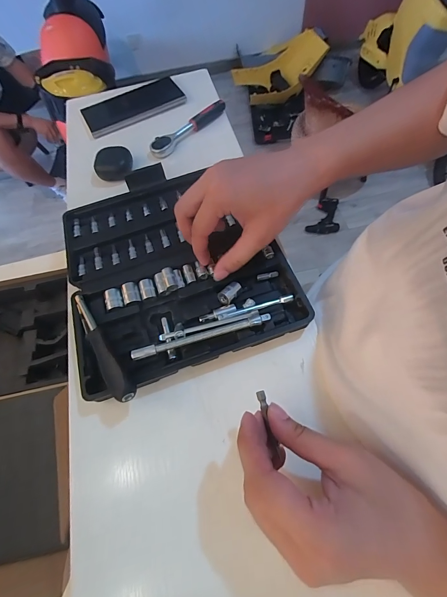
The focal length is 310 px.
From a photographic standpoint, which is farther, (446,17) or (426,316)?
(446,17)

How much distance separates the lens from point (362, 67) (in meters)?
2.237

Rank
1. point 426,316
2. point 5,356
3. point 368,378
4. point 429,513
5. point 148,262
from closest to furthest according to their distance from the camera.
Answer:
point 429,513 → point 426,316 → point 368,378 → point 148,262 → point 5,356

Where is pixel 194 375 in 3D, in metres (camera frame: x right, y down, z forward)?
(-0.028, 0.074, 0.298)

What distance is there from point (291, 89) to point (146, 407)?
7.471ft

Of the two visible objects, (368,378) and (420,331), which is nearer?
(420,331)

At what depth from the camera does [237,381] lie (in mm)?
293

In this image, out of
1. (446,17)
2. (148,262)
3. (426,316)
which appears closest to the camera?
(426,316)

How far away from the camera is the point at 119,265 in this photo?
13.52 inches

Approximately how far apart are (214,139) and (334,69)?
89.62 inches

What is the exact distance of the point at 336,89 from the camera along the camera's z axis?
7.252 feet

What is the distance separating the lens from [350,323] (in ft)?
0.917

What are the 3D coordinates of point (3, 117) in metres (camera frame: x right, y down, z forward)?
(-0.992, -0.817, 1.394)

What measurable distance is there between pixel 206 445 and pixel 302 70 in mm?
2621

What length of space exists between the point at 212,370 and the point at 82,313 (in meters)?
0.143

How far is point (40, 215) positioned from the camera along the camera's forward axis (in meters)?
1.762

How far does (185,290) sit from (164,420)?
0.125 metres

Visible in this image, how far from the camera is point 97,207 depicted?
39.3 centimetres

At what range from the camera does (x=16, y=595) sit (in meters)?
0.418

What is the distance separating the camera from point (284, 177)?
0.889 ft

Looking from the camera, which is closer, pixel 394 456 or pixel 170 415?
pixel 394 456

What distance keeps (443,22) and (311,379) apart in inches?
88.07

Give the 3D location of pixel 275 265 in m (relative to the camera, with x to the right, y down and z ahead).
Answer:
(0.055, -0.035, 0.327)
